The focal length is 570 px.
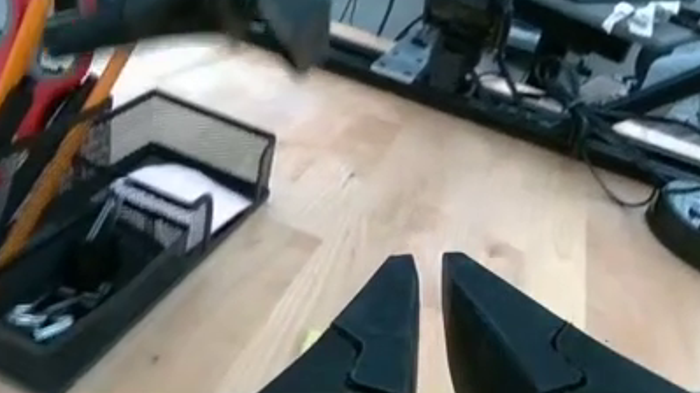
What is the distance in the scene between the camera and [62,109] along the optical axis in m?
0.284

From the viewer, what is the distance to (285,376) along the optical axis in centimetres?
6.4

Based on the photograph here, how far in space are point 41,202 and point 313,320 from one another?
0.159m

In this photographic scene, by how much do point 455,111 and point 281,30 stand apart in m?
0.439

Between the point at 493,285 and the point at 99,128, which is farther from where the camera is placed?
the point at 99,128

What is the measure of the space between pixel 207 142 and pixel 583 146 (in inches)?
15.04

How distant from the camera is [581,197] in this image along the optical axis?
0.535 metres

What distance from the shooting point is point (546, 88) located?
0.604 m

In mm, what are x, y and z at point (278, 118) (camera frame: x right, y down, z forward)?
(-68, -74, 539)

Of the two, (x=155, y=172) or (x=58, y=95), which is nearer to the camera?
(x=58, y=95)

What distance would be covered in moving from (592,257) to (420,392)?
221 millimetres

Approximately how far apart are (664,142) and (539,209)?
24.2 cm

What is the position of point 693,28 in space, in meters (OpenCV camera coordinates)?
(0.632, -0.308, 1.001)

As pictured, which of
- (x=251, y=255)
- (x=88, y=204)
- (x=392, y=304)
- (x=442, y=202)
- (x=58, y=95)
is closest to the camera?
(x=392, y=304)

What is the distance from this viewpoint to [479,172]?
20.97 inches

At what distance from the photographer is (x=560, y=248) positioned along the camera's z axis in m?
0.455

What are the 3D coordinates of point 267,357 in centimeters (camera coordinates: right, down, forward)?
(-4.4, 8.6, 31.2)

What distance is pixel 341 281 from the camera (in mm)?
372

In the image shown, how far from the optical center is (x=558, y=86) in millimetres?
595

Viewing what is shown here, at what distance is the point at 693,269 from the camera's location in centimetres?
47.2

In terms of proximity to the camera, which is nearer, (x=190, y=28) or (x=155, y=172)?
(x=190, y=28)

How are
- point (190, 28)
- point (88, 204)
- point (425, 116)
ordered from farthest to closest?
point (425, 116) → point (88, 204) → point (190, 28)

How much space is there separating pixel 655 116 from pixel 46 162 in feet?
1.746
